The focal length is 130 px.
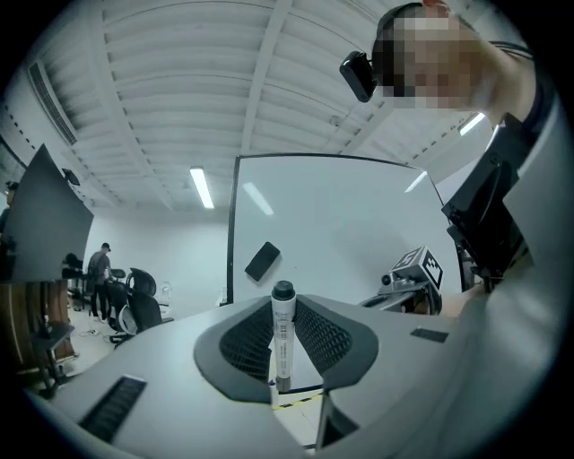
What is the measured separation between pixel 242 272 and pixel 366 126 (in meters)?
2.242

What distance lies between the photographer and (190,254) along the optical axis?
2.719m

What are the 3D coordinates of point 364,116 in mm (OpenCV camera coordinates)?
(1065, -1453, 1353)

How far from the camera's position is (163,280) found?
227.4 cm

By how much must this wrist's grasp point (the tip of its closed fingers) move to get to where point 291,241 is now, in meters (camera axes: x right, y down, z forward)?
(0.015, -0.003, 0.317)

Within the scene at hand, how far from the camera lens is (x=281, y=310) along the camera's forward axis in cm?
9.8

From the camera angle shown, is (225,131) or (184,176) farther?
(184,176)

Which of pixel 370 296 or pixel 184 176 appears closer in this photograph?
pixel 370 296

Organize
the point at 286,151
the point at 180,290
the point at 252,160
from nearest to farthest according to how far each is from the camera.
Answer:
the point at 252,160, the point at 286,151, the point at 180,290

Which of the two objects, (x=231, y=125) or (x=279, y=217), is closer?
(x=279, y=217)

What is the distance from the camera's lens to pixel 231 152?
1842mm

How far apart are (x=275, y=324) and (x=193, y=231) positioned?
3554mm

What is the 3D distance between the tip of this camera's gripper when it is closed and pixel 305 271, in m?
0.305

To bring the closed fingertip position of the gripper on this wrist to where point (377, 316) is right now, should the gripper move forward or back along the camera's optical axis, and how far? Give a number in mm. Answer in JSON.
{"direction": "back", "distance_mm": 50}

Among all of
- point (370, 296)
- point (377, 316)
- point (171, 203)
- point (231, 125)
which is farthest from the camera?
point (171, 203)

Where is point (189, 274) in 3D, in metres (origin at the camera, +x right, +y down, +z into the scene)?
(-2.118, 1.099, 2.564)

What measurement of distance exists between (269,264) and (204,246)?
3152 mm

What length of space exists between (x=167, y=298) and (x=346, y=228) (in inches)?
141.24

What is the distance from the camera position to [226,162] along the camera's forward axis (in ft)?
6.619

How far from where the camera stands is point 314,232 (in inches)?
17.36

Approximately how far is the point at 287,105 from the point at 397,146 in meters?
2.026

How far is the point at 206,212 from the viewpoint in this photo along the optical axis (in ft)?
10.396

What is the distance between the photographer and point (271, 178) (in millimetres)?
506

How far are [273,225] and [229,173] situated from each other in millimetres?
2273

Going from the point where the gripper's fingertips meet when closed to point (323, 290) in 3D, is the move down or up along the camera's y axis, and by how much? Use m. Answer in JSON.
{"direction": "down", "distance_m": 0.143}

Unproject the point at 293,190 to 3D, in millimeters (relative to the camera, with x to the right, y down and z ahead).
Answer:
(34, -132, 492)

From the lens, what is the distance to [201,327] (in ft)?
0.208
